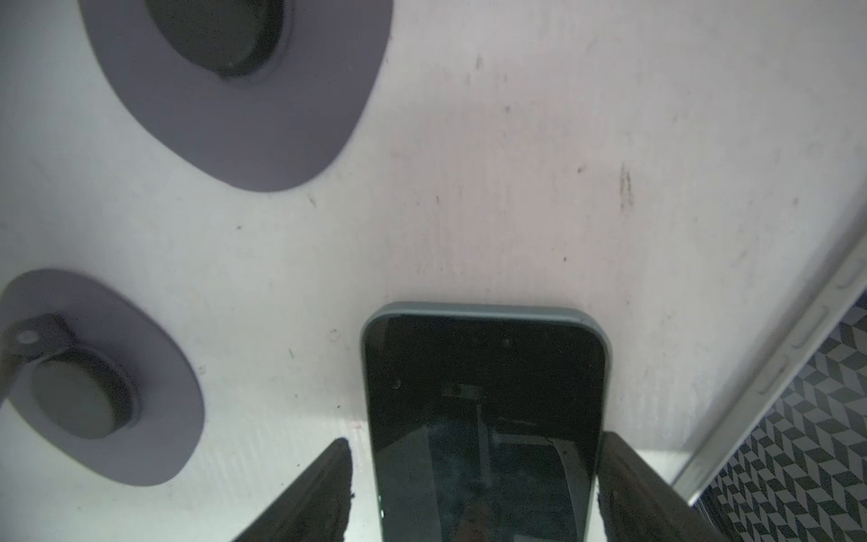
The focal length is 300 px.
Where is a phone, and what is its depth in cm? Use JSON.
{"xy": [486, 380], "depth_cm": 8.7}
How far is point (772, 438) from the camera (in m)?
0.085
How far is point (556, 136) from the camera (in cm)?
7.7
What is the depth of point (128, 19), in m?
0.080
